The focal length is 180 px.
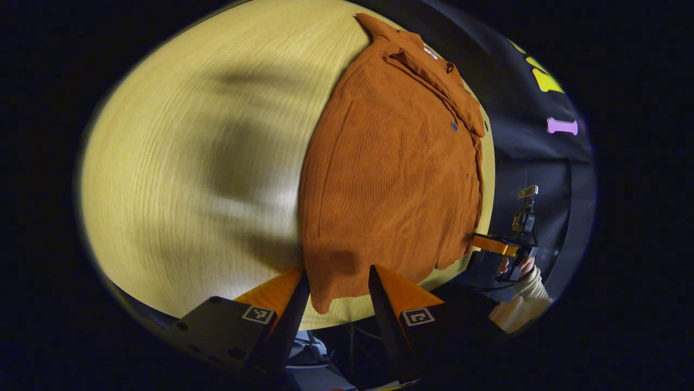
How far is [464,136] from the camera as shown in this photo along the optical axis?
0.997 feet

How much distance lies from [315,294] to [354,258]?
62mm

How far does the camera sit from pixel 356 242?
171mm

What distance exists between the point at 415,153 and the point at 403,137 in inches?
1.21

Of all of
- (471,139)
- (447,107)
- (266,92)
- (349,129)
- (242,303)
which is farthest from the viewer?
(471,139)

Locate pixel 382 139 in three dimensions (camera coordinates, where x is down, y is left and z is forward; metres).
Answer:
(-0.073, -0.039, 0.172)

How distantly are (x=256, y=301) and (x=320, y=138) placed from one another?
146 millimetres

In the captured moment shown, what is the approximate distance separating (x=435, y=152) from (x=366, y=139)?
13.8 centimetres

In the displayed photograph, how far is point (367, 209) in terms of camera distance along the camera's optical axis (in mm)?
170

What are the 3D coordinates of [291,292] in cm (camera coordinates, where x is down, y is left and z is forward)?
(6.9, 3.6, 9.6)

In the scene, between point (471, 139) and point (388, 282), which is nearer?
point (388, 282)

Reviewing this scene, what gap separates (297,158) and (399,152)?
0.118m

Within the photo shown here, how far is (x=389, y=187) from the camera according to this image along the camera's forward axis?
0.599ft

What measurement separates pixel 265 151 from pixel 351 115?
8.8 cm

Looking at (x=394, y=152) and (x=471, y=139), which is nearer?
(x=394, y=152)

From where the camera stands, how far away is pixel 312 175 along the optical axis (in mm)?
139

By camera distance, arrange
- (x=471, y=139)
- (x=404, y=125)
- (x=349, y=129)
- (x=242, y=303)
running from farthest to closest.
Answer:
(x=471, y=139) → (x=404, y=125) → (x=349, y=129) → (x=242, y=303)

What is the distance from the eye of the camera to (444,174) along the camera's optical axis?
0.830 feet

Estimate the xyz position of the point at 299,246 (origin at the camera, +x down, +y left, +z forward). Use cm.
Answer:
(4.7, 4.2, 14.7)

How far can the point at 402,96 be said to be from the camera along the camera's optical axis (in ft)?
0.603

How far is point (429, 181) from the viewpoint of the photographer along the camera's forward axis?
22.6 cm

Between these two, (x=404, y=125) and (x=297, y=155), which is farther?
(x=404, y=125)

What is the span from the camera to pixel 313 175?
139 mm
